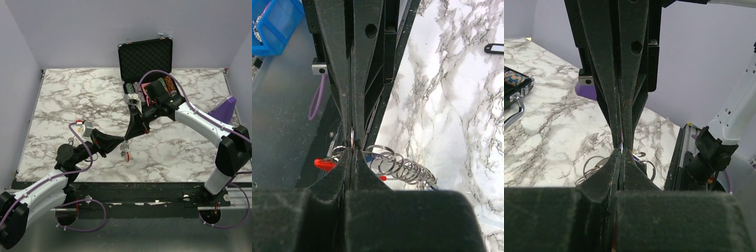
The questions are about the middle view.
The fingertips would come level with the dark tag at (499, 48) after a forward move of 9.9 inches.
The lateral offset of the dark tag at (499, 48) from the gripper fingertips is 9.8 inches right.
